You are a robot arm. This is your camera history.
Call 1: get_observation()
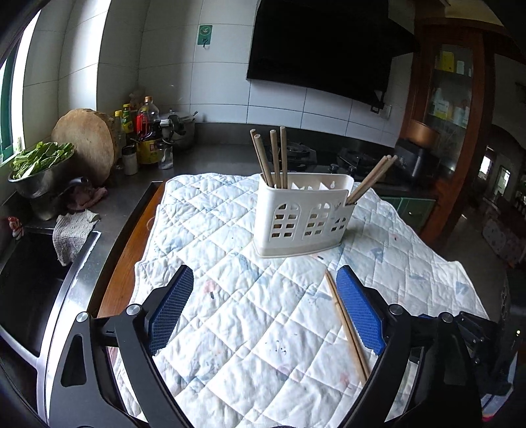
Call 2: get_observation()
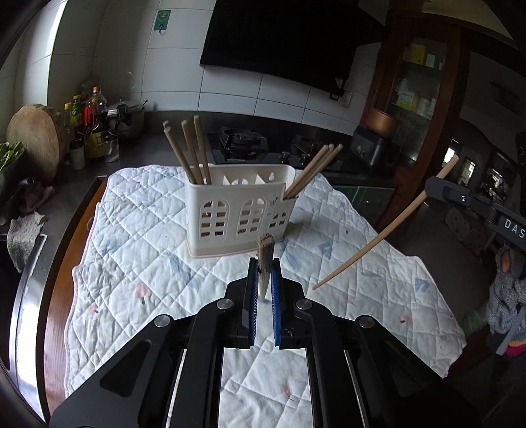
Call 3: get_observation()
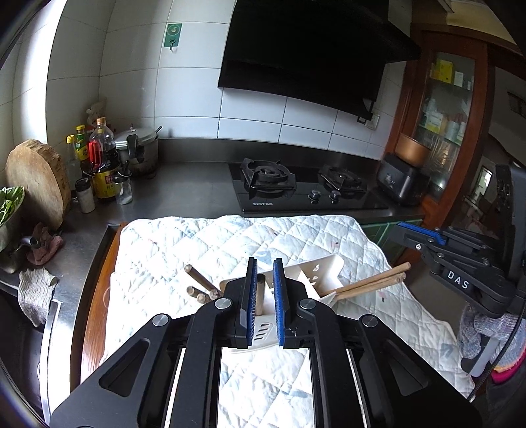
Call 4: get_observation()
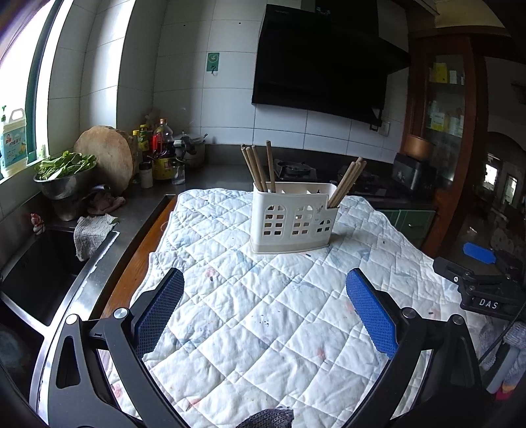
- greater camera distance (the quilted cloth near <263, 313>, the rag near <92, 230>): rag
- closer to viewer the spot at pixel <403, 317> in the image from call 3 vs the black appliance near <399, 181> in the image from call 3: spot at pixel <403, 317> in the image from call 3
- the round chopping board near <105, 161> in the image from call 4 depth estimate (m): 0.578
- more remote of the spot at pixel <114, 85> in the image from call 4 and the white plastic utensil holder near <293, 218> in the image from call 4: spot at pixel <114, 85> in the image from call 4
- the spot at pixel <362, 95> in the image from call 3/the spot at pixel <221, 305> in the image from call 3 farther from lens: spot at pixel <362, 95> in the image from call 3
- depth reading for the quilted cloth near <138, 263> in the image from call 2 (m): 0.284
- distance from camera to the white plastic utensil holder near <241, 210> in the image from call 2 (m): 0.306
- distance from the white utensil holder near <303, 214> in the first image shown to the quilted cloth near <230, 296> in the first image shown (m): 0.176
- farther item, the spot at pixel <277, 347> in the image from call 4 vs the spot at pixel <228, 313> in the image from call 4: spot at pixel <228, 313> in the image from call 4
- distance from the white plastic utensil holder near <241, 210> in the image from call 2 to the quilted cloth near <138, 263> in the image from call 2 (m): 0.199
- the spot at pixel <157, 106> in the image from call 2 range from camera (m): 0.854
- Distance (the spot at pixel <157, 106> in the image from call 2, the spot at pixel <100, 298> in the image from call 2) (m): 1.000
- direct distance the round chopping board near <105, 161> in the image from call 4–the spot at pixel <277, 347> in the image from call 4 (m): 0.808
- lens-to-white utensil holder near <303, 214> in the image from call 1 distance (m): 0.330
